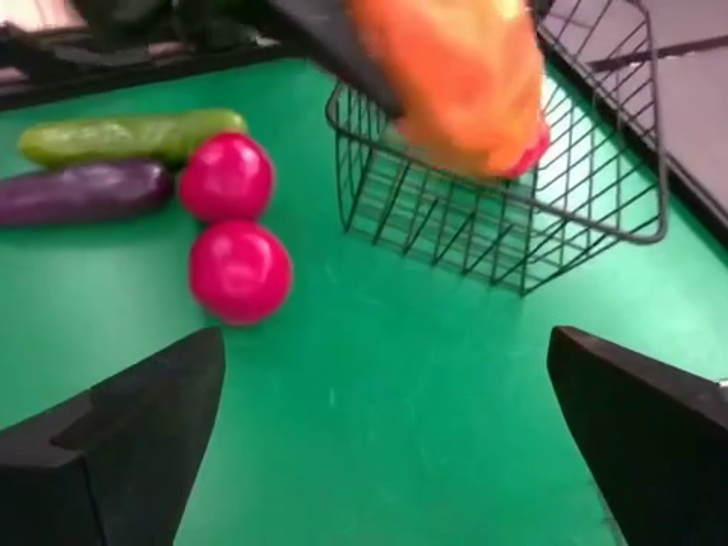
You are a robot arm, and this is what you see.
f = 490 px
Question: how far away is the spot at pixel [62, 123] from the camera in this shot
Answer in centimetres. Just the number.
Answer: 35.8

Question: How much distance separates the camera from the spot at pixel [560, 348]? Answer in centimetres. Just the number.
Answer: 10.4

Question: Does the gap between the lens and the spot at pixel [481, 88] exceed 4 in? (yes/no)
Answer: yes

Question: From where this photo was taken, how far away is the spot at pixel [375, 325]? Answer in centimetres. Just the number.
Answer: 37.0

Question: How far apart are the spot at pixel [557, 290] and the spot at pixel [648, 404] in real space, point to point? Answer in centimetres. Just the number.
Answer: 36.1

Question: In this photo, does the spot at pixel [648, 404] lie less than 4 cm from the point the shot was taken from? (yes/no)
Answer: no

